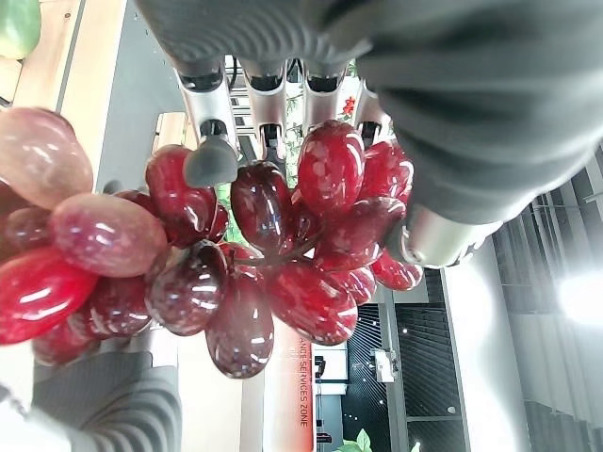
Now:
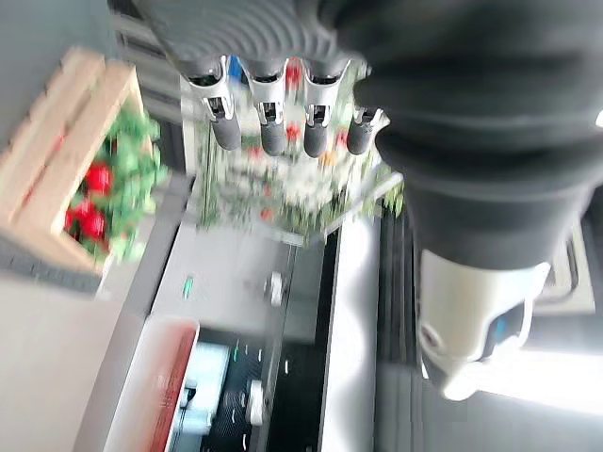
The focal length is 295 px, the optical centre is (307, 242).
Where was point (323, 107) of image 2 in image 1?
moved
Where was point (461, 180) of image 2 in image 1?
on the gripper
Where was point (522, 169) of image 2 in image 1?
on the gripper
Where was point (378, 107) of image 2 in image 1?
on the gripper
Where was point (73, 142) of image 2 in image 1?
hidden
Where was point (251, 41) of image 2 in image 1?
on the gripper
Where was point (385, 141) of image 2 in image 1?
on the gripper
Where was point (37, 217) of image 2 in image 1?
hidden
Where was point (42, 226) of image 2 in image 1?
hidden
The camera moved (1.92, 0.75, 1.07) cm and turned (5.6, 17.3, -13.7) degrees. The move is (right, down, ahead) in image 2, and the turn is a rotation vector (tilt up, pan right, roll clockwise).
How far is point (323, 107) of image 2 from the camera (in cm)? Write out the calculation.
Match in image 1: it moved, so can't triangulate
Estimated depth ≈ 14.6 cm
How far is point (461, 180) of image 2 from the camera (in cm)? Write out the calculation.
Match in image 1: it moves with the camera, so can't triangulate
Estimated depth ≈ 6.2 cm
